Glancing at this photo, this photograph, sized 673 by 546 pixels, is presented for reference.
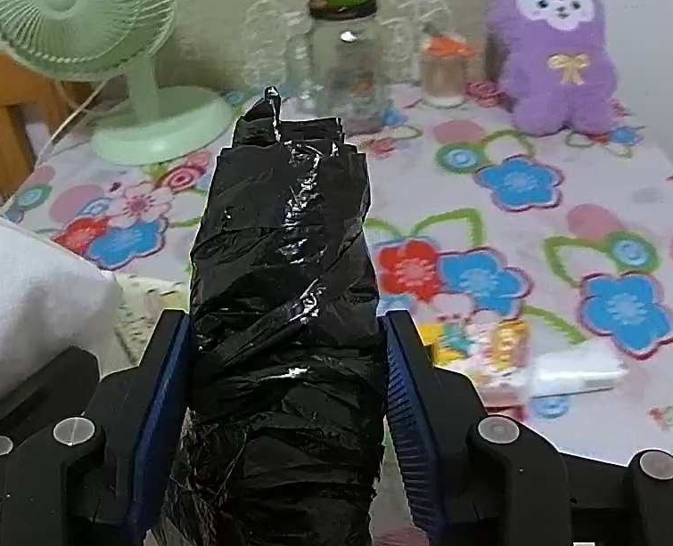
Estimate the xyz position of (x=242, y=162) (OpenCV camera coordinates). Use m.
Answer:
(-0.020, -0.023, 0.114)

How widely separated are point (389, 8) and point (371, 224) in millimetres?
315

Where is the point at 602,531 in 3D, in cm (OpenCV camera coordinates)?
(4.1, 4.1, 7.2)

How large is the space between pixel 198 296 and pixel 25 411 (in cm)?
5.0

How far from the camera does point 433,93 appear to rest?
0.599 metres

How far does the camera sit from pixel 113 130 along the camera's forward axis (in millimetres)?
575

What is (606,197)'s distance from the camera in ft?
1.476

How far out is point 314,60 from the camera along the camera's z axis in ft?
1.705

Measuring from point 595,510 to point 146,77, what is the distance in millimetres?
598

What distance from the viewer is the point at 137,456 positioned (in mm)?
76

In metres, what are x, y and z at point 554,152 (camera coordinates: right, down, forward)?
(0.221, -0.113, 0.510)

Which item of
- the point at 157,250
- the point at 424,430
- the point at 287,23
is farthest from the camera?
the point at 287,23

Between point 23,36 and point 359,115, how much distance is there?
34.5 cm

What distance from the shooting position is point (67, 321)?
130 mm

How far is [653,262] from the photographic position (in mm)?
383

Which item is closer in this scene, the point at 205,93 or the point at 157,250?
the point at 157,250

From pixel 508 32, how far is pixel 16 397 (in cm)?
56.4

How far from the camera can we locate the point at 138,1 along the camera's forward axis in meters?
0.411

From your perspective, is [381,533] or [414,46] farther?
[414,46]

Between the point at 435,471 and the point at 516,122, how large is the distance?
0.528 m

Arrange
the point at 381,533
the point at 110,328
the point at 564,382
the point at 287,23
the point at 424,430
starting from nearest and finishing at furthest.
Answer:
the point at 424,430 → the point at 110,328 → the point at 381,533 → the point at 564,382 → the point at 287,23

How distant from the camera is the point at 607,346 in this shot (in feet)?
1.008

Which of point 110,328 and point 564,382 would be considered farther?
point 564,382
